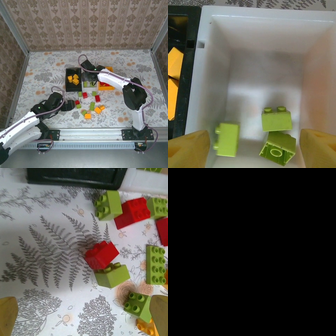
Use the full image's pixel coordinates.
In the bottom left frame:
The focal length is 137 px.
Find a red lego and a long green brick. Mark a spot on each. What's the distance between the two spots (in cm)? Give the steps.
Red lego: pixel (101, 254), depth ≈ 16.3 cm
Long green brick: pixel (156, 264), depth ≈ 22.4 cm
Difference across the image ≈ 10.1 cm
Depth difference = 22.4 − 16.3 = 6.1 cm
Straight-line distance = √(difference across the image² + depth difference²) = √(10.1² + 6.1²) = 11.8 cm
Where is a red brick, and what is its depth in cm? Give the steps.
Position in the image: (132, 212)
Opposite edges: (126, 201), (134, 222)
Apparent size = √((134 − 126)² + (222 − 201)²) = 22 px
Physical size ≈ 3.1 cm
Depth = focal length × physical size ÷ apparent size = 137 × 3.1 ÷ 22 = 19.3 cm
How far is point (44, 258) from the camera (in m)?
0.168
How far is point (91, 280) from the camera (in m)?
0.188
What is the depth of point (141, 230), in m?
0.234
